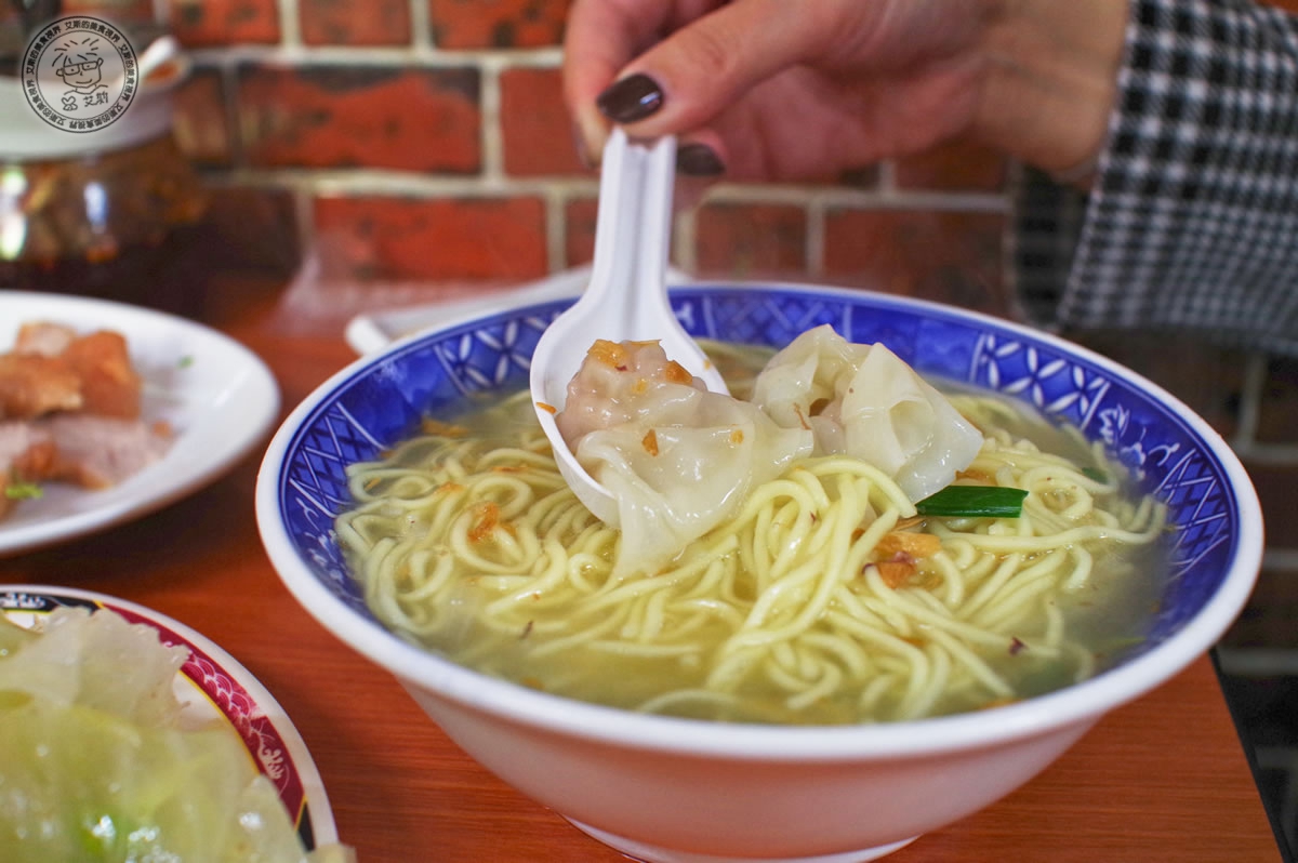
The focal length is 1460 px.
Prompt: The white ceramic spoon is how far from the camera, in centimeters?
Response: 33.2

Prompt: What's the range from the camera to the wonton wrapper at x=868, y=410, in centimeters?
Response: 28.3

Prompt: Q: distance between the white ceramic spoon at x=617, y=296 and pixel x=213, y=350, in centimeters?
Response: 15.3

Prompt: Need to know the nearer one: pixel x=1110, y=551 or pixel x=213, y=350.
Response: pixel x=1110, y=551

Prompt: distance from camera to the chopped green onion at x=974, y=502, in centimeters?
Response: 28.1

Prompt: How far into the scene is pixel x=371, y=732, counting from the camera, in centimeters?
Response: 28.0

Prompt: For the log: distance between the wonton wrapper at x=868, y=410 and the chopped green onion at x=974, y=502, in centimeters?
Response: 2.7

